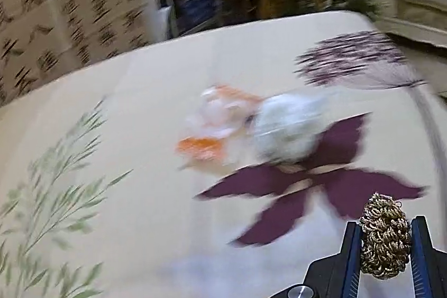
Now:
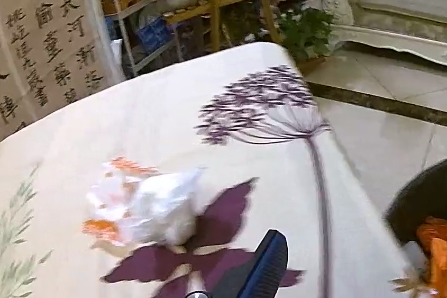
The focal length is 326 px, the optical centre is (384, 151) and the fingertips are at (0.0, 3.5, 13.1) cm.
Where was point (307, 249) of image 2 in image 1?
[425, 171]
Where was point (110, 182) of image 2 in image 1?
[214, 105]
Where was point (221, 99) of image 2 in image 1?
[318, 52]
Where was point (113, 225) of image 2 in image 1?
[217, 143]
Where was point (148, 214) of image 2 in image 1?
[277, 125]
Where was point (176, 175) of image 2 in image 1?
[302, 96]
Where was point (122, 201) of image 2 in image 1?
[228, 122]
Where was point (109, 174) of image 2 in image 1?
[212, 99]
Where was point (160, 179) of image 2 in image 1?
[289, 97]
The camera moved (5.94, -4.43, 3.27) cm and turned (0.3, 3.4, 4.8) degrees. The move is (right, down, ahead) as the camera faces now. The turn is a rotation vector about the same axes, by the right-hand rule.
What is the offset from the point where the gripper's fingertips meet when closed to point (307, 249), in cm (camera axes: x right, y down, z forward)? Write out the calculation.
Match in image 1: (425, 171)
Lens distortion: small
Corrected for the turn = (425, 171) rotated by (-0.3, -3.4, -4.8) degrees = (407, 170)
Shift in x = 407 − 307 = 100 px
Pixels from centre = 407 − 384 = 23 px
Depth = (focal length × move right − pixels from centre × move ahead) / shift = (326 × 5.94 − 23 × 3.27) / 100 = (1936.44 − 75.21) / 100 = 1861.23 / 100 = 18.6 cm
Right of the camera ≈ -4.7 cm
Down from the camera ≈ 5.9 cm
Offset = (right, down, depth) − fingertips = (-4.7, 5.9, 18.6) − (0.0, 3.5, 13.1) = (-4.7, 2.4, 5.5) cm
Would the fingertips close on that exact spot? no
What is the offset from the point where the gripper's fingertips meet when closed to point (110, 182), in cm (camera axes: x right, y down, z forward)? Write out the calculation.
Match in image 1: (214, 105)
Lens distortion: too large to triangulate
Depth by eye ≈ 17.2 cm
Right of the camera ≈ -19.8 cm
Down from the camera ≈ 2.3 cm
Offset = (right, down, depth) − fingertips = (-19.8, 2.3, 17.2) − (0.0, 3.5, 13.1) = (-19.8, -1.2, 4.1) cm
Would the fingertips close on that exact spot? no
